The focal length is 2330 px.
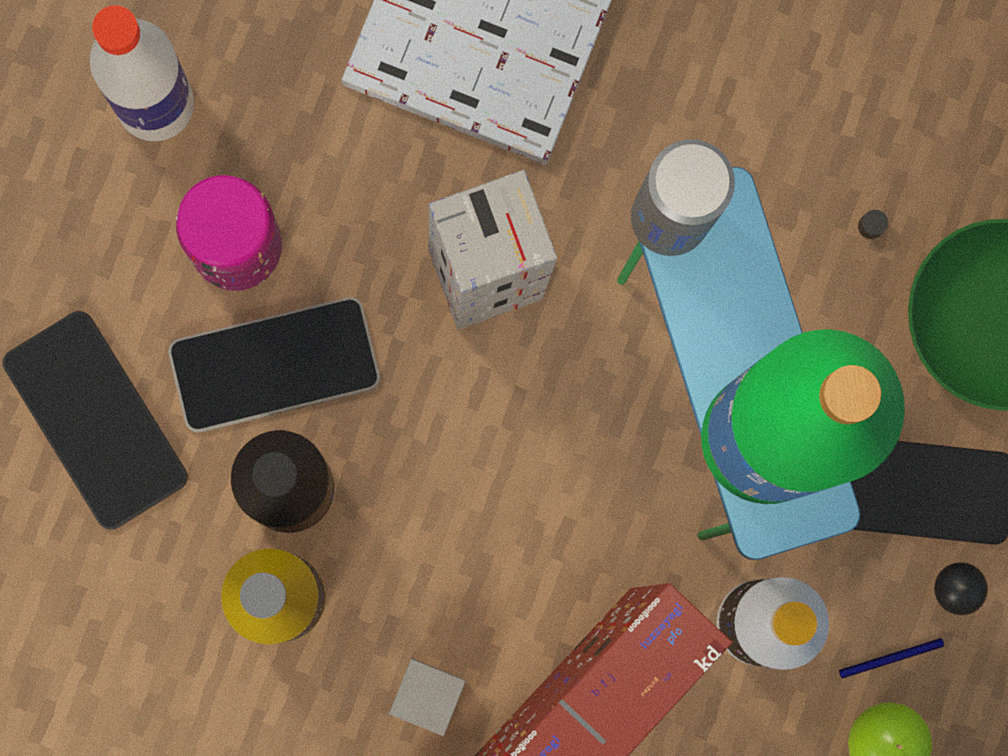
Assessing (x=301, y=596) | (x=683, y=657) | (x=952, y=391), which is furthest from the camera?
(x=952, y=391)

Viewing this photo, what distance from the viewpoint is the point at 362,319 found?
1.769 meters

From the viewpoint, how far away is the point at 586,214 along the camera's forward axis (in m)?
1.791

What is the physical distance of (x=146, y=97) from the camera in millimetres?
1647

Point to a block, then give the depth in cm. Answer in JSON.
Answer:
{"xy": [427, 696], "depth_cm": 170.7}

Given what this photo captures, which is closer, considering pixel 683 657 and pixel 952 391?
pixel 683 657

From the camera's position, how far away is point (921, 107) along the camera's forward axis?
5.933 ft

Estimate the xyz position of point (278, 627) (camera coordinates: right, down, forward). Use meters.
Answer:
(-0.154, 0.170, 1.589)

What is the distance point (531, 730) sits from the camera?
4.842 feet

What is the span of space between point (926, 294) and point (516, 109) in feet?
1.124

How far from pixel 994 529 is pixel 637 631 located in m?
0.415

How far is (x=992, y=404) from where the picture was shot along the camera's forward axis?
5.750ft

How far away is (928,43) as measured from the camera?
181.4 centimetres

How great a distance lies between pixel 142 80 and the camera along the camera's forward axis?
5.341ft

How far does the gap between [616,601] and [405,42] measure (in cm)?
45.4

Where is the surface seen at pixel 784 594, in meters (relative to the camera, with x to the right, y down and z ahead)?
(0.196, 0.151, 1.624)

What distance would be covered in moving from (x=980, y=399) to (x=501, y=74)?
438 millimetres

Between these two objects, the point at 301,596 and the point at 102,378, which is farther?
the point at 102,378
